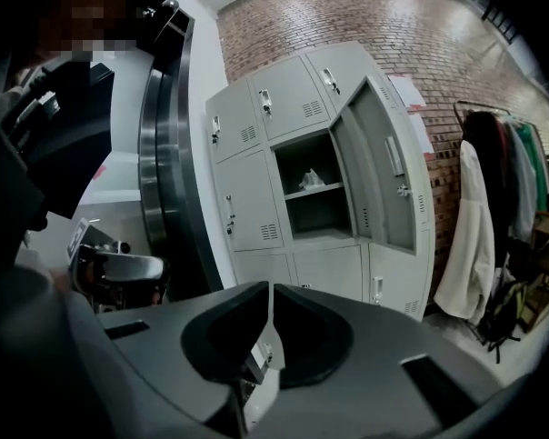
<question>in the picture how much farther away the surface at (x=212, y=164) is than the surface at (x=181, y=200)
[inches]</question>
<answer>~5.3 in</answer>
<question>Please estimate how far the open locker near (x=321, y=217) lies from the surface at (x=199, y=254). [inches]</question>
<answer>~28.3 in</answer>
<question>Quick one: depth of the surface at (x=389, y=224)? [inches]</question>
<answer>~11.8 in</answer>
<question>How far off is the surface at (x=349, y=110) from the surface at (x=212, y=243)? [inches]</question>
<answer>~28.9 in</answer>
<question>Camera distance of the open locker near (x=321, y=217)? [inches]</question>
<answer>~33.9 in</answer>
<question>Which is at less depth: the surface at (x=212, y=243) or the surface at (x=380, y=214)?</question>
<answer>the surface at (x=380, y=214)</answer>
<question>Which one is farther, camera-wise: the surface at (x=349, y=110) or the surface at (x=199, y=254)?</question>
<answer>the surface at (x=199, y=254)</answer>
